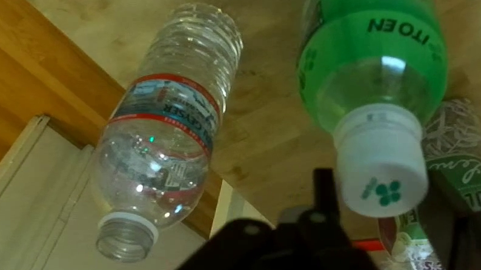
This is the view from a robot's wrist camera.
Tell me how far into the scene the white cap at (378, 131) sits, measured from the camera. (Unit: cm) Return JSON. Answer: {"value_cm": 14.8}
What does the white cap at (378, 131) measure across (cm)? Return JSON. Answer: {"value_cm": 2.8}
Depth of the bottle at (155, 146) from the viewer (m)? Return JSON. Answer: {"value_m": 0.231}
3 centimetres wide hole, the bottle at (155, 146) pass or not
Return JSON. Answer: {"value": false}
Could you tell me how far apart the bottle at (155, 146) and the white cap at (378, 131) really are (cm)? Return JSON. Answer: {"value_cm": 13.0}
